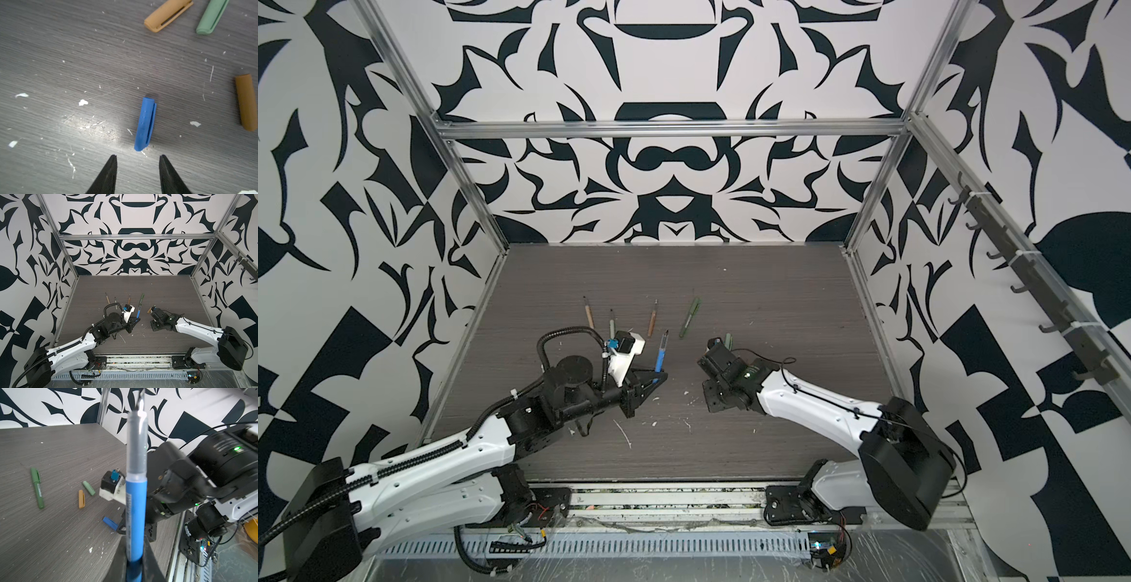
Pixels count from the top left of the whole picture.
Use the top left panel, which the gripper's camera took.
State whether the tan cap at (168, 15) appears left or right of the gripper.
Right
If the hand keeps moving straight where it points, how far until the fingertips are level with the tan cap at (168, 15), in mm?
73 mm
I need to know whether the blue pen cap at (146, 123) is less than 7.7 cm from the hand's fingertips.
Yes
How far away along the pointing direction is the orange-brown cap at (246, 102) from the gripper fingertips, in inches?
1.5 in
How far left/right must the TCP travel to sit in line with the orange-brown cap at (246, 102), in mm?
Right 117 mm
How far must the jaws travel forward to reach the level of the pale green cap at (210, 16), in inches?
2.7 in
